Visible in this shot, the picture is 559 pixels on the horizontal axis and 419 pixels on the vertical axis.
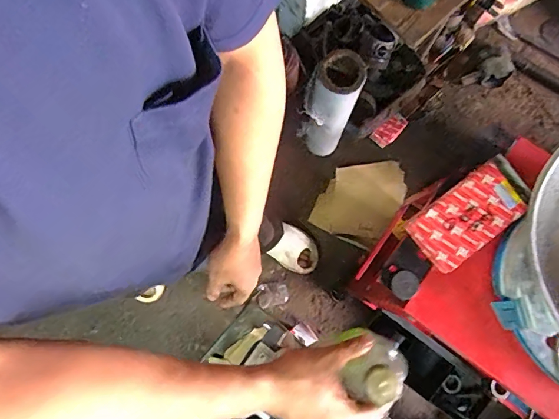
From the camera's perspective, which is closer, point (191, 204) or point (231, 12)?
point (231, 12)

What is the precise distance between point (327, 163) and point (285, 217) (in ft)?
0.792

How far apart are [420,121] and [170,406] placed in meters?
1.329

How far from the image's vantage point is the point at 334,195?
1.370 m

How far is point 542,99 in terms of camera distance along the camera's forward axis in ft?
4.758

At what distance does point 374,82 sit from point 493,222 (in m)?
0.728

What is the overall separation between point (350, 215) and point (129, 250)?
1057mm

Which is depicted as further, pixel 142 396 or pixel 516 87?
pixel 516 87

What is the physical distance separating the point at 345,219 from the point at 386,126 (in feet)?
1.129

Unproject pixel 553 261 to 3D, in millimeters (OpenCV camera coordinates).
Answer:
(370, 70, 568)

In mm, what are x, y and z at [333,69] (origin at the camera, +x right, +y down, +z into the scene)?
(119, -312, 932)

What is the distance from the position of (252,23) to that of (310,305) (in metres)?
1.127

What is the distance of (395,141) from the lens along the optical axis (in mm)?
1431

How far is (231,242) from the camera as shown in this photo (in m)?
0.531

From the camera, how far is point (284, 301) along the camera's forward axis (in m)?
1.325

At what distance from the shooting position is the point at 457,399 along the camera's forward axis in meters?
0.961

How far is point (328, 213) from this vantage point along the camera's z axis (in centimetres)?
137.9

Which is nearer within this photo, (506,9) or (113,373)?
(113,373)

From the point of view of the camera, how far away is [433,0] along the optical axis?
0.814 meters

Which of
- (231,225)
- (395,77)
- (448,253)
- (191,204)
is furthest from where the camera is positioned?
(395,77)

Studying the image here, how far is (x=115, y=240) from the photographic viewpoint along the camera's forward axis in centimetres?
33.6

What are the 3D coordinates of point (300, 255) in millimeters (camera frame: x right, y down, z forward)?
(65, 142, 1320)

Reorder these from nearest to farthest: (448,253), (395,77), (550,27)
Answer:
(448,253) < (395,77) < (550,27)
